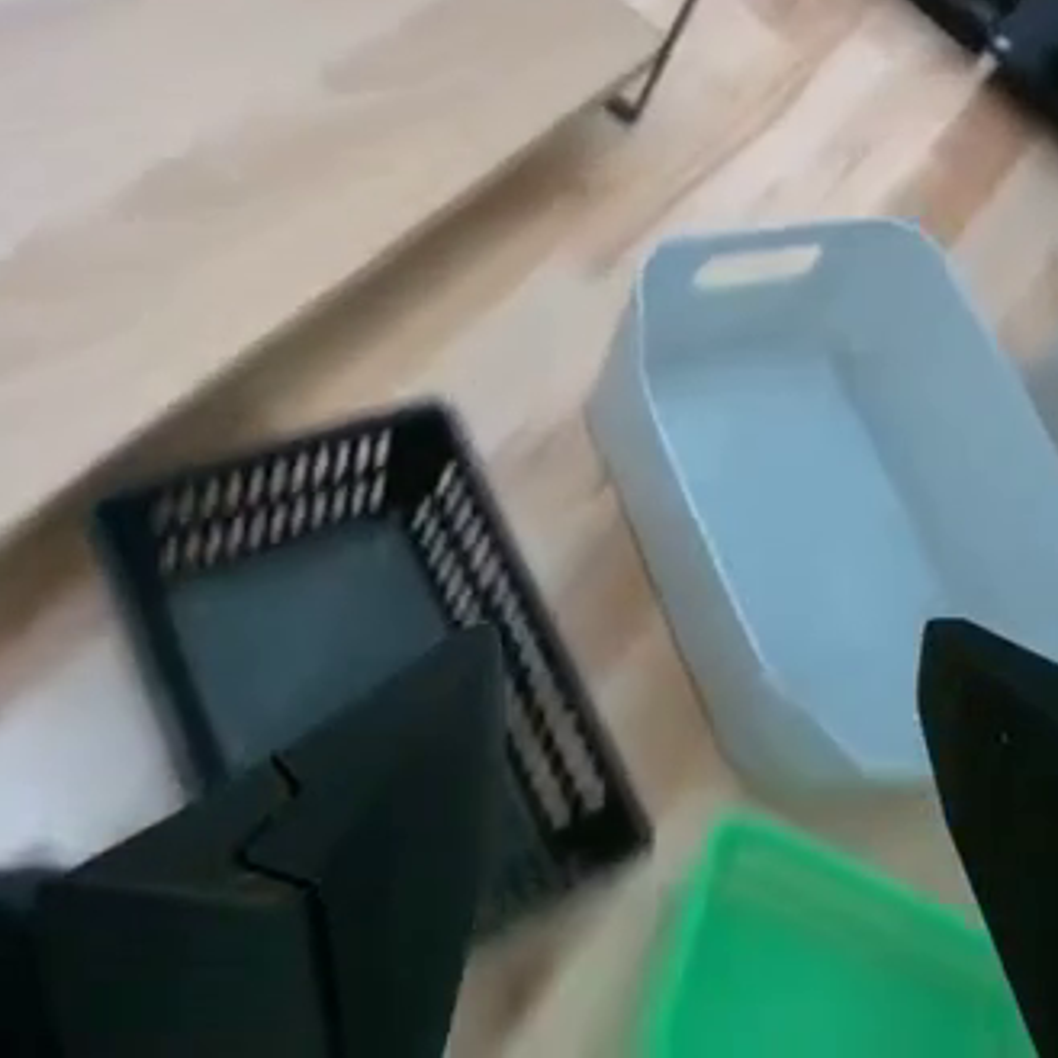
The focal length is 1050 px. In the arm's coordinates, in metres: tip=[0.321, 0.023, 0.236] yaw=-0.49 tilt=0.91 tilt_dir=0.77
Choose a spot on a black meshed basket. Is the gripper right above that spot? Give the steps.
Black meshed basket: at (316, 554)
Spot straight below the gripper: (353, 924)
Gap right in the image ≈ -0.027 m
Gap up in the image ≈ 0.115 m
Image right, in the arm's axes = (cos(yaw), sin(yaw)) = (cos(-0.49), sin(-0.49)) = (0.882, -0.471)
Image up, in the arm's axes = (-sin(yaw), cos(yaw)) = (0.471, 0.882)
Move = gap right · image right + gap up · image up = -0.027 · (0.882, -0.471) + 0.115 · (0.471, 0.882) = (0.030, 0.114) m
New position = tip + move = (0.321, 0.023) + (0.030, 0.114) = (0.351, 0.137) m
Length of the move = √(0.030² + 0.114²) = 0.118 m
Lined up (within 0.02 m)? 0.118 ≥ 0.02, so no
